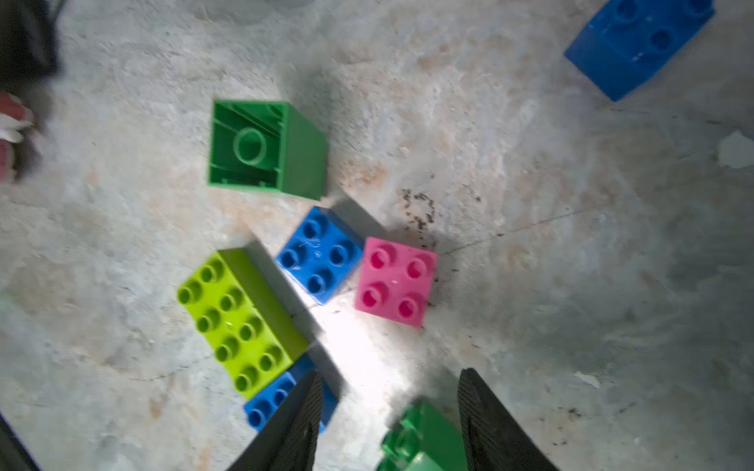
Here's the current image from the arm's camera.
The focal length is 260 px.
1. Is the pink brick at (396, 267) under 4.9 centimetres across? True or false?
True
2. In the frame, is the green brick at (255, 339) to the right or to the left of the pink brick at (396, 267)?
Left
3. Picture-wise, is the pink brick at (396, 267) up or down from the green brick at (255, 339)?
Up
4. To head to the green brick at (255, 339), should the blue brick at (323, 251) move down or up in the image?
Down
